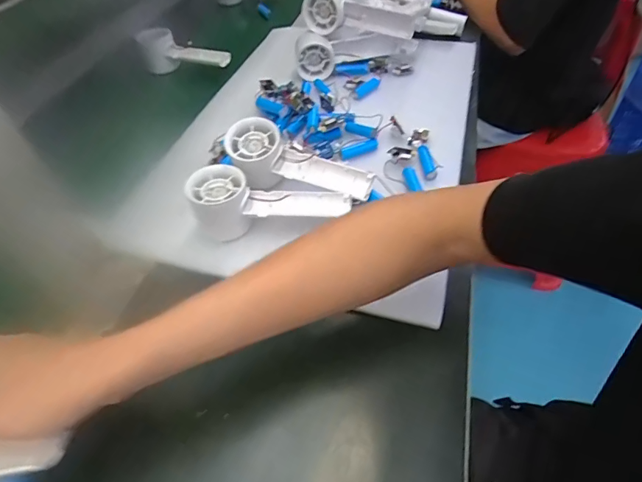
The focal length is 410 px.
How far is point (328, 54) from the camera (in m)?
0.597
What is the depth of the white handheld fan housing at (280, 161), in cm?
44.2
